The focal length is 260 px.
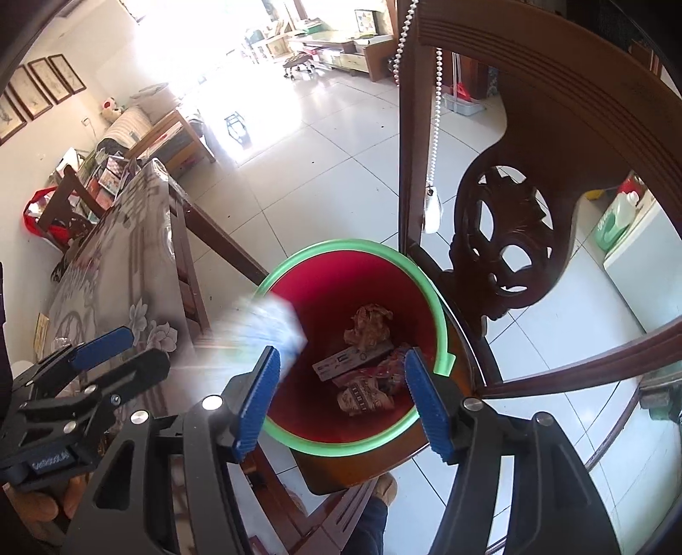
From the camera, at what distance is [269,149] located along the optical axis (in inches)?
65.33

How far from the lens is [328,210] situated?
125.8 centimetres

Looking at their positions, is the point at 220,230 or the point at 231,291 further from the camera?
the point at 231,291

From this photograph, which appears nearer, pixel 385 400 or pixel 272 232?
pixel 385 400

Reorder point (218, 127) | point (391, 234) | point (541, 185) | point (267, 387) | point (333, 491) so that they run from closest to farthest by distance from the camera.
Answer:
point (267, 387), point (541, 185), point (333, 491), point (391, 234), point (218, 127)

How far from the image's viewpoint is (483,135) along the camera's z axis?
4.068 ft

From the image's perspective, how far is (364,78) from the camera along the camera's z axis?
6.139ft

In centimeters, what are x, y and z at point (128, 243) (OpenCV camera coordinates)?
(-38.6, -7.9, 35.4)

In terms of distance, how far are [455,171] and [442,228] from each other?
0.392m

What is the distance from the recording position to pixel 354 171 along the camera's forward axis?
1333mm

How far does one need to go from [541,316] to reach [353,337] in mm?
856

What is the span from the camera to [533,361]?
768 millimetres

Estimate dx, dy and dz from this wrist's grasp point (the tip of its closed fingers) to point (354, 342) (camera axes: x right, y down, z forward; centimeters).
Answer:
(2.2, 6.3, 34.0)

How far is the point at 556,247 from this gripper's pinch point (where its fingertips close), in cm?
22.1

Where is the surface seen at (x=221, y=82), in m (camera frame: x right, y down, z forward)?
(-2.058, -3.529, 3.112)

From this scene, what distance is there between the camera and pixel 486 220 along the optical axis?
1.015 ft

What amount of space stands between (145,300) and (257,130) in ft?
6.997

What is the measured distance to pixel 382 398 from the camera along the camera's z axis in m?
0.421

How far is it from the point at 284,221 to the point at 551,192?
1256mm

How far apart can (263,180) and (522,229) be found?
1578mm

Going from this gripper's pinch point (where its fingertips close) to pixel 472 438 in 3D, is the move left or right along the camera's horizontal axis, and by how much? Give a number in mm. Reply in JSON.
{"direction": "right", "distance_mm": 37}

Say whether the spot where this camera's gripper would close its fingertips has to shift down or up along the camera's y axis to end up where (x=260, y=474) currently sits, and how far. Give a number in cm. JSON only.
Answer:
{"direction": "down", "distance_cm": 20.8}

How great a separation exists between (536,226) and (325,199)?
119.4cm

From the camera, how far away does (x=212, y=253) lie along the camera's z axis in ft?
4.388

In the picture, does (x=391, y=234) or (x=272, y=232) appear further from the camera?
(x=272, y=232)

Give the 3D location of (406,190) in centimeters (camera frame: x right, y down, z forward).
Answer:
(10.4, -15.4, 38.9)

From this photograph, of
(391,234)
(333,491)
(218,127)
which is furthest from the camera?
(218,127)
